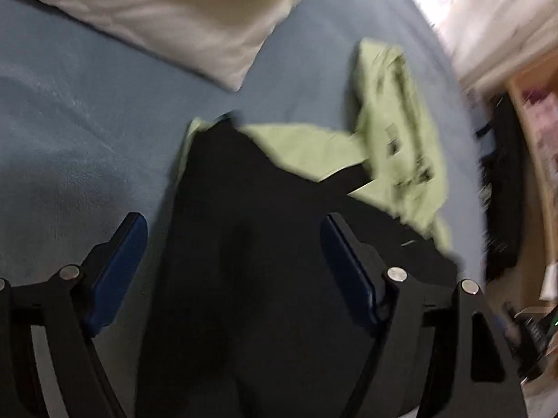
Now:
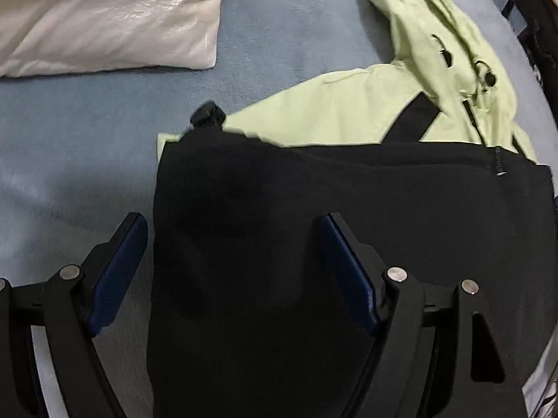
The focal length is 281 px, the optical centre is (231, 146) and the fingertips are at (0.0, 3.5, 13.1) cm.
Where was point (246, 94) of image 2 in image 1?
[249, 117]
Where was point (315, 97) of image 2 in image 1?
[291, 137]
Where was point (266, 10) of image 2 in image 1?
[283, 65]
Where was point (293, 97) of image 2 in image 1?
[277, 132]
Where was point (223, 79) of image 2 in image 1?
[239, 102]
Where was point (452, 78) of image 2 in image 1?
[390, 162]
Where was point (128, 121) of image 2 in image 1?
[173, 102]
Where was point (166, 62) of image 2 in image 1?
[210, 75]
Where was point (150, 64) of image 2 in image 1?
[199, 71]
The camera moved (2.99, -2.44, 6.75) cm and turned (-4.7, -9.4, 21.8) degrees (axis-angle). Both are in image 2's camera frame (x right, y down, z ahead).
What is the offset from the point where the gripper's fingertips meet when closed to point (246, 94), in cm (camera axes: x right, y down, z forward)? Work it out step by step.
Match in image 1: (249, 117)
Lens distortion: small
Without the rotation = (249, 117) rotated by (4.7, 9.4, -21.8) degrees = (279, 79)
Disparity in x = 279 - 246 = 33 px
Pixels from centre = 279 - 231 = 48 px
Depth = (focal length * move right - pixels from centre * move ahead) / disparity = (281 * 2.99 - 48 * 6.75) / 33 = (840.19 - 324) / 33 = 516.19 / 33 = 15.6 cm
Right of the camera = (x - centre x) * depth / focal length = (246 - 231) * 15.6 / 281 = 0.8 cm
Down from the camera = (y - centre y) * depth / focal length = (94 - 146) * 15.6 / 281 = -2.9 cm
Offset = (right, down, depth) - fingertips = (0.8, -2.9, 15.6) - (0.0, 3.5, 13.1) = (0.8, -6.4, 2.5) cm
If I closed now, would that point be between the fingertips? no
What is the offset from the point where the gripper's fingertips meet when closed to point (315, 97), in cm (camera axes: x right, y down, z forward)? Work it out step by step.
Match in image 1: (291, 137)
Lens distortion: too large to triangulate
Depth: about 15.4 cm
Right of the camera: about 4.8 cm
Down from the camera: about -2.8 cm
Offset = (right, down, depth) - fingertips = (4.8, -2.8, 15.4) - (0.0, 3.5, 13.1) = (4.8, -6.3, 2.3) cm
If I closed now, would that point be between the fingertips? no
